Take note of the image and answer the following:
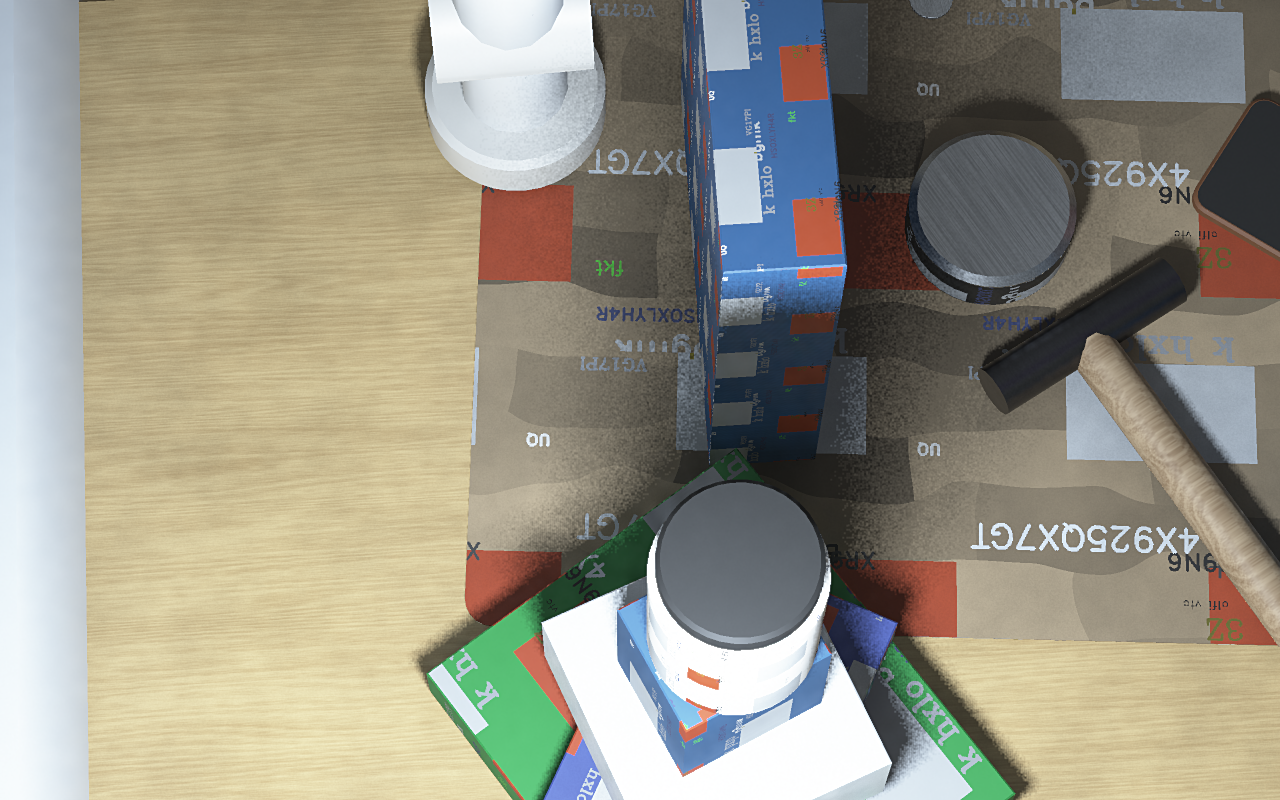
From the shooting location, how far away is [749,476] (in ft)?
5.651

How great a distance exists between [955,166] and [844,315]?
0.309 ft

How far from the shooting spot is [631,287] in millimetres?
1795

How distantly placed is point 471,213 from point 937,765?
37.7cm

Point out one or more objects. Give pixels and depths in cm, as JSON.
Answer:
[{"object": "can", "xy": [990, 217], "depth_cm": 177.0}, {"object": "box", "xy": [762, 220], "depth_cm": 151.0}]

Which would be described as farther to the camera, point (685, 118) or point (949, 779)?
point (685, 118)

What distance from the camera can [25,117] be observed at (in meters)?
1.632

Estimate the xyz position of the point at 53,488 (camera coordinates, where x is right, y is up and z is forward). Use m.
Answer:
(-0.276, -0.042, 1.653)

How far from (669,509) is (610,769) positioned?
0.175 m

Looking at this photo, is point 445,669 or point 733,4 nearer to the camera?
point 733,4

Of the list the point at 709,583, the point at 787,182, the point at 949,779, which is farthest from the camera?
the point at 949,779

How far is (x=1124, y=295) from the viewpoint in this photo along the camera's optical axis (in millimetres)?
1766

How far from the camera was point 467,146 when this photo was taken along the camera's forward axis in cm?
178.1

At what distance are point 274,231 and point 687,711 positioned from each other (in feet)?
1.405

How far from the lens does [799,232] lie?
150.9 centimetres

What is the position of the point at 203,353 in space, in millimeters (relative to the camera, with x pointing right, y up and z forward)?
(-221, 24, 1784)

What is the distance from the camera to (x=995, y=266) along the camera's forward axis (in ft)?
5.779

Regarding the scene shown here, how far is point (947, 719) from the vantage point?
5.526 ft
